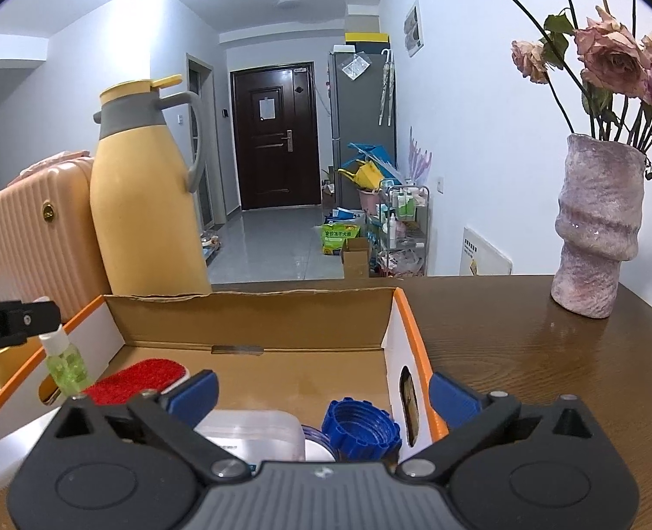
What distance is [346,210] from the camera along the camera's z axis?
2.782m

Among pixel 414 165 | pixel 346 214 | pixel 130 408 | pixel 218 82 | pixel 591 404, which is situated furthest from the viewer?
pixel 218 82

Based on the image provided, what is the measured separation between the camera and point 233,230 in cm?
370.6

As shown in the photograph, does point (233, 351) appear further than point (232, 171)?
No

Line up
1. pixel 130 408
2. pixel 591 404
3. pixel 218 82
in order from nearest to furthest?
pixel 130 408, pixel 591 404, pixel 218 82

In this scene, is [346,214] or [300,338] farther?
[346,214]

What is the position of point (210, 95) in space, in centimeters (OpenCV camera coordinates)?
(-140.6, -213.5, 344.4)

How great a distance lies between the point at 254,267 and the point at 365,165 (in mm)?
1213

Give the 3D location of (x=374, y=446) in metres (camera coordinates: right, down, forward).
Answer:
(0.031, 0.112, 0.177)

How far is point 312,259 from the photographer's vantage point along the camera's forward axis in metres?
2.700

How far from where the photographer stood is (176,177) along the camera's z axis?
1.126 ft

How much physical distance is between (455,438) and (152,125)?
40.4cm

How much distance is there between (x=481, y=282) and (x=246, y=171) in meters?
4.287

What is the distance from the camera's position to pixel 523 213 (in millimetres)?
863

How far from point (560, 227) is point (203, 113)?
47.3 cm

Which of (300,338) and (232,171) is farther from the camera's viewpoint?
(232,171)

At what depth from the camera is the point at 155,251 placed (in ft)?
1.124

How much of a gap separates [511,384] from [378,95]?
279.7cm

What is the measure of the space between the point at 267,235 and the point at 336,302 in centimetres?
323.3

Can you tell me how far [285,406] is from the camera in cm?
24.8

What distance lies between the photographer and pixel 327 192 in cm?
366.1

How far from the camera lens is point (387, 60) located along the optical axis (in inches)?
94.19

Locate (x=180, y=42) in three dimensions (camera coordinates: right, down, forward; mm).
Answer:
(-1436, -2281, 2445)
